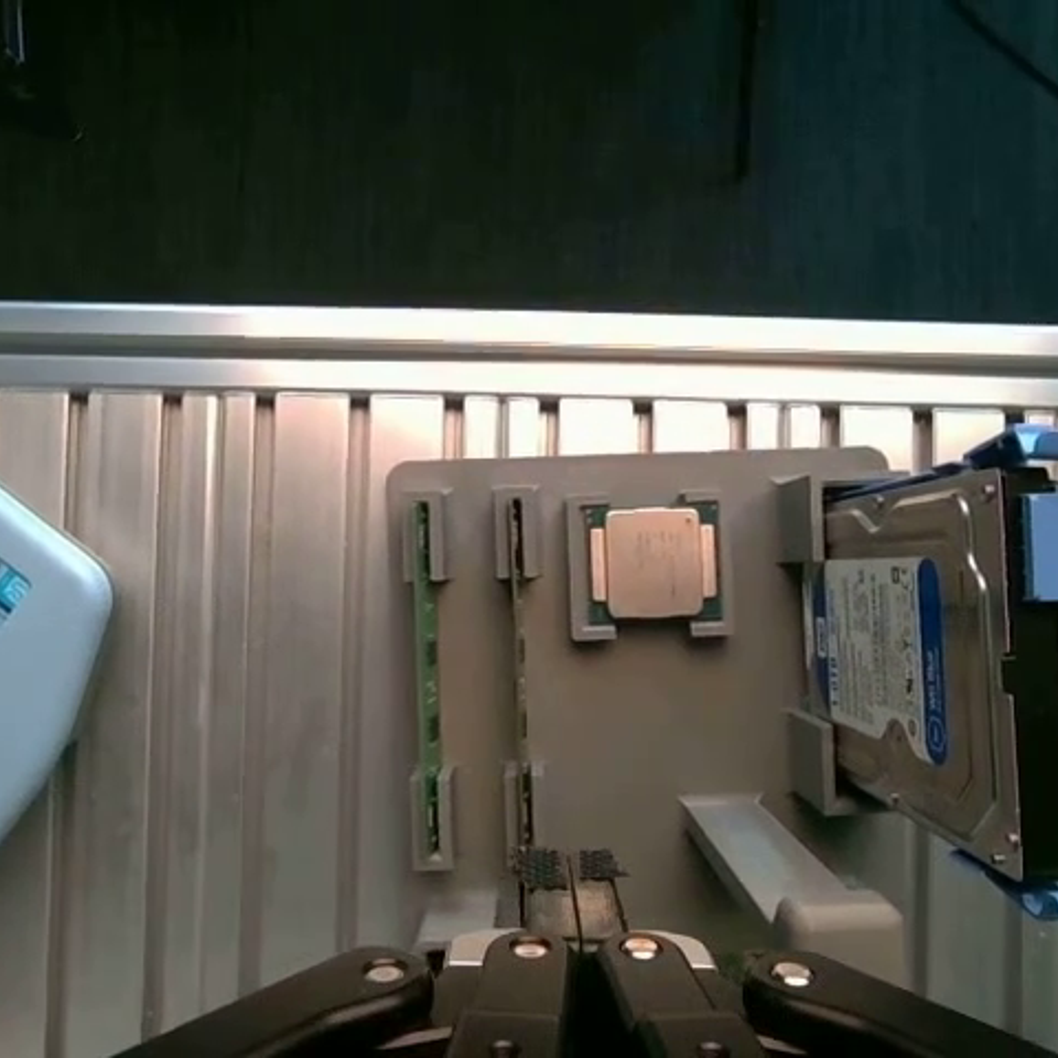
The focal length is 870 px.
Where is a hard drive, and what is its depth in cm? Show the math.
Location: (955, 585)
Opposite edges: (952, 844), (958, 469)
Size in pixels = √((958 - 952)² + (844 - 469)²) = 375 px
Physical size ≈ 10.3 cm
Distance from the camera = focal length × physical size / size in pixels = 870 × 10.3 / 375 = 23.9 cm
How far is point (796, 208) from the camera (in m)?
1.24
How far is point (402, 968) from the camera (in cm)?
10.0
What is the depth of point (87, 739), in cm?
36.0
